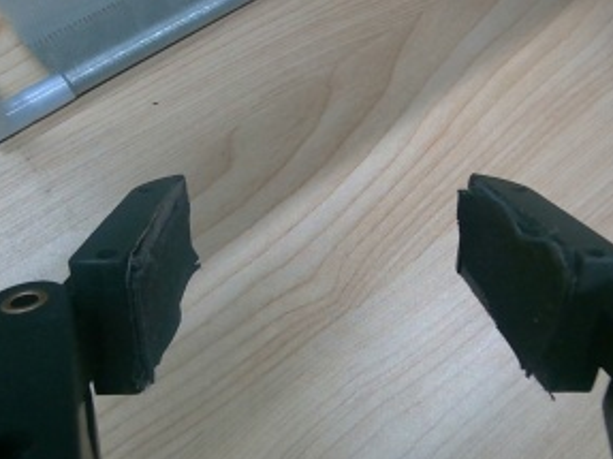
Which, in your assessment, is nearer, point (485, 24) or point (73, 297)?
point (73, 297)

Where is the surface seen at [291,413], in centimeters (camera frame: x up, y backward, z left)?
(-6.3, -16.1, 0.5)

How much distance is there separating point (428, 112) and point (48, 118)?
0.514ft

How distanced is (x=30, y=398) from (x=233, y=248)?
0.121 metres

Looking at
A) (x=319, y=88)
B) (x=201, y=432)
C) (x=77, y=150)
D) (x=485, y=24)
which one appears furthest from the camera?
(x=485, y=24)

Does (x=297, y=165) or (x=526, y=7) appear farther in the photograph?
(x=526, y=7)

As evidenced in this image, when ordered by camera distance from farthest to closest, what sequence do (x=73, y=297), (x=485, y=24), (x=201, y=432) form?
(x=485, y=24) → (x=201, y=432) → (x=73, y=297)

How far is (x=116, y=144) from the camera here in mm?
179

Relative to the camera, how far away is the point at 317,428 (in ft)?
0.527

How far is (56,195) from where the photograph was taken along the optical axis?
0.170 meters

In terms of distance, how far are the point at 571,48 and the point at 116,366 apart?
0.244 meters

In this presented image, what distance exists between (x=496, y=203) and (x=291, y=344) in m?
0.096

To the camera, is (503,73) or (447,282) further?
(503,73)

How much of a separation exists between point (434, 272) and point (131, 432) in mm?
123

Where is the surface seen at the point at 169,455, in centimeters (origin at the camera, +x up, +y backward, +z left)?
(-7.4, -15.2, 4.5)

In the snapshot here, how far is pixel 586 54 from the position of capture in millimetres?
225

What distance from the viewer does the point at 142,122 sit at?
0.599 ft

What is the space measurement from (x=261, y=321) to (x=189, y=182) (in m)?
0.060

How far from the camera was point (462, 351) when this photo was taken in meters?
0.175

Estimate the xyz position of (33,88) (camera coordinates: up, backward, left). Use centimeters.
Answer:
(5.3, -16.9, 10.3)

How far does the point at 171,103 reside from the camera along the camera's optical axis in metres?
0.187

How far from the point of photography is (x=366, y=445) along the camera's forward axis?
161 millimetres

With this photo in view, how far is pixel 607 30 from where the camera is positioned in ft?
0.757
